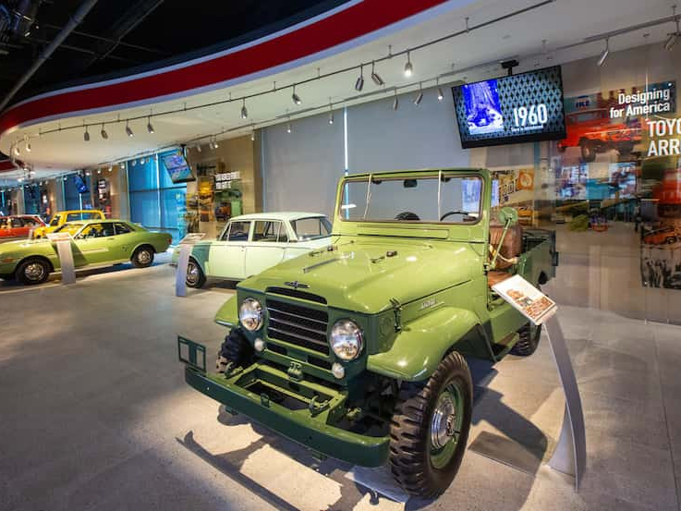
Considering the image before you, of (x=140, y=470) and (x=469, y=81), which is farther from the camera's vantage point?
(x=469, y=81)

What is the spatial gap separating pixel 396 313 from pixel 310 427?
778 mm

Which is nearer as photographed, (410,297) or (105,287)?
(410,297)

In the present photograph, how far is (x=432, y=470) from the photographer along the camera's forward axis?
2200mm

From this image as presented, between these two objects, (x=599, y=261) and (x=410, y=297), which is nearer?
(x=410, y=297)

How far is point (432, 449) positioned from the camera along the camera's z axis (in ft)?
7.64

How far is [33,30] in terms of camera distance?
27.9ft

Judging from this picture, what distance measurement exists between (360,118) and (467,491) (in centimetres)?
761

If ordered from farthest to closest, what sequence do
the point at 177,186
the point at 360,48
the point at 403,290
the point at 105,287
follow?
the point at 177,186 → the point at 105,287 → the point at 360,48 → the point at 403,290

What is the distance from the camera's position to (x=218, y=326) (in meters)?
5.37

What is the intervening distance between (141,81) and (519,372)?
7957 mm

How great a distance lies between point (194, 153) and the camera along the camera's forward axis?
43.2 ft

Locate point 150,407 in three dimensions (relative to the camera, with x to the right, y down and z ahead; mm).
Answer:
(-1540, 1232, 3268)

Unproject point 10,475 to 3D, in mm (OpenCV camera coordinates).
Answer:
(-2021, 1347, 2460)

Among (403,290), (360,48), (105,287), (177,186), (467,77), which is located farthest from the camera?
(177,186)

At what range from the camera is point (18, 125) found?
9762 mm

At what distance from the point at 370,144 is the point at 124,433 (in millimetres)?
7051

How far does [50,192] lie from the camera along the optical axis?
25460 millimetres

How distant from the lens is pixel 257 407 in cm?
219

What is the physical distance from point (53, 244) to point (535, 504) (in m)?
9.88

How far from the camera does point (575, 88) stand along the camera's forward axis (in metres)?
6.00

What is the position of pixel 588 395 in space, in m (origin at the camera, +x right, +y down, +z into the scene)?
(2.08, 1.18, 3.46)

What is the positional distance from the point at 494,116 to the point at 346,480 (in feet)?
19.0
